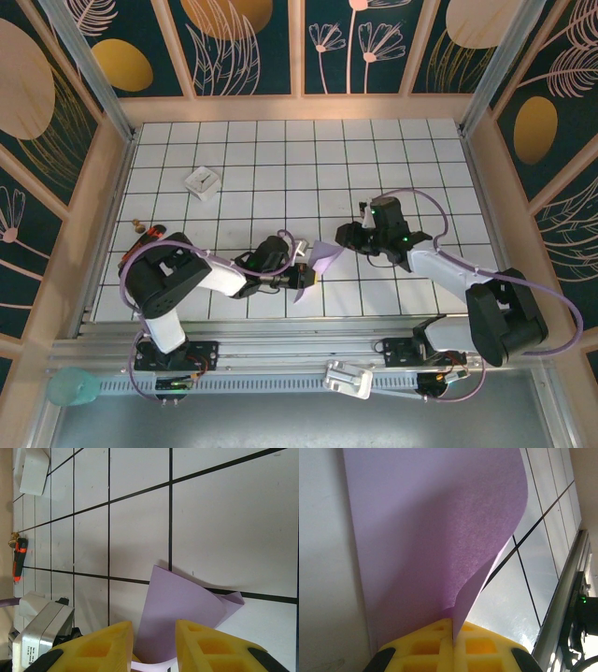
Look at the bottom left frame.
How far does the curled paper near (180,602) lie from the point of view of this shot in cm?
About 17.0cm from the camera.
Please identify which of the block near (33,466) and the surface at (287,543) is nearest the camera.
The surface at (287,543), it seems.
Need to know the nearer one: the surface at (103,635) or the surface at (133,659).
I'd say the surface at (103,635).
